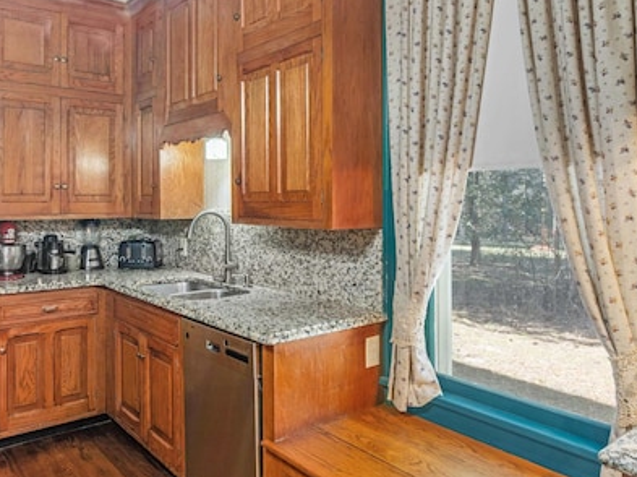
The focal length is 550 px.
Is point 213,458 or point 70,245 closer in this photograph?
point 213,458

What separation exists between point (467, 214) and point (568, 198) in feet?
1.54

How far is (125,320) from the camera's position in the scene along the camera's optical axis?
3060 millimetres

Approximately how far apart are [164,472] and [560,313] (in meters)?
2.05

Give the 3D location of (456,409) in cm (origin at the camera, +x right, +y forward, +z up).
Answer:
(49, 216, -62)

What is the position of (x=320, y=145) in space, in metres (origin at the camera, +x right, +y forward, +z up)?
(0.00, 2.19, 0.37)

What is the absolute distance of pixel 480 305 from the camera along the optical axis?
2.18 meters

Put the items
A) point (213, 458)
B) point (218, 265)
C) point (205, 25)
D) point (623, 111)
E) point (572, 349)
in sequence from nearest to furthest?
point (623, 111)
point (572, 349)
point (213, 458)
point (205, 25)
point (218, 265)

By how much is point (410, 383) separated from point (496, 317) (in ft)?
1.35

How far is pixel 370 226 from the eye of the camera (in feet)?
7.69

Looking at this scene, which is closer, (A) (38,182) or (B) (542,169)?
(B) (542,169)

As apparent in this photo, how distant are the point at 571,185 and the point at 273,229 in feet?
5.11

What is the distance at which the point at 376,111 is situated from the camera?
7.62 ft

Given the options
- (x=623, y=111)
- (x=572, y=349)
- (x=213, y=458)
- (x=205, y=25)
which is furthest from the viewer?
(x=205, y=25)

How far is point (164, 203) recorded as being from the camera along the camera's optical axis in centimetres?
340

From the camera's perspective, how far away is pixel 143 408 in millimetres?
2879

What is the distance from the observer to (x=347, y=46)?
2.18m

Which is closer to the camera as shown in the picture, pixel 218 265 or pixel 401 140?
pixel 401 140

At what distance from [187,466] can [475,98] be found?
1.99 m

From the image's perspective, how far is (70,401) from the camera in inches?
126

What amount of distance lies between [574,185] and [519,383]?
0.74 m

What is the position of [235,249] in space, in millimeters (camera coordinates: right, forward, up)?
(-495, 3231, -59)

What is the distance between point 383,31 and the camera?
231 cm
